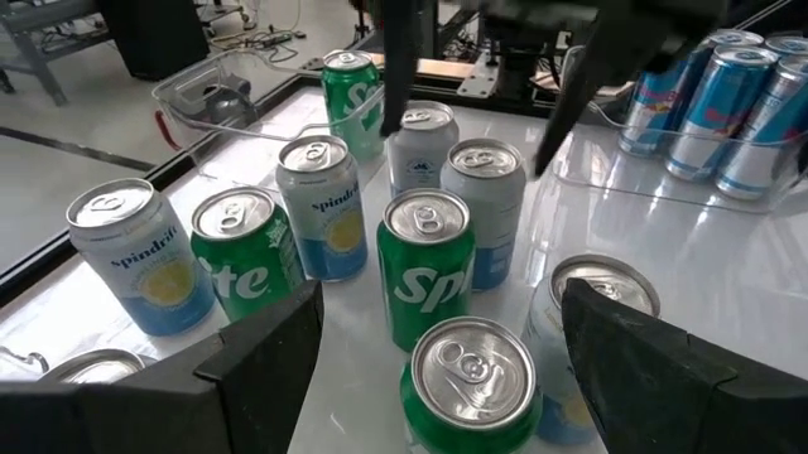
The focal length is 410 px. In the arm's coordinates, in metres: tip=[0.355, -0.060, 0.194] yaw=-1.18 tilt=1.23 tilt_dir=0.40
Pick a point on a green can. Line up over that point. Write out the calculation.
Green can: at (471, 377)
Where the gripper would land: (438, 447)
Error right in the picture ≈ 0.016 m
Error up in the picture ≈ 0.025 m
Picture right, in the arm's axes = (cos(yaw), sin(yaw)) = (cos(-1.18), sin(-1.18)) = (0.381, -0.925)
Picture up, in the arm's axes = (-sin(yaw), cos(yaw)) = (0.925, 0.381)
Move = error right * picture right + error up * picture up = 0.016 * (0.381, -0.925) + 0.025 * (0.925, 0.381) = (0.029, -0.005) m
New position = tip + move = (0.355, -0.060) + (0.029, -0.005) = (0.384, -0.065) m
Length of the move = sqrt(0.029^2 + (-0.005)^2) = 0.029 m
Lined up already (within 0.02 m)? 0.029 >= 0.02, so no
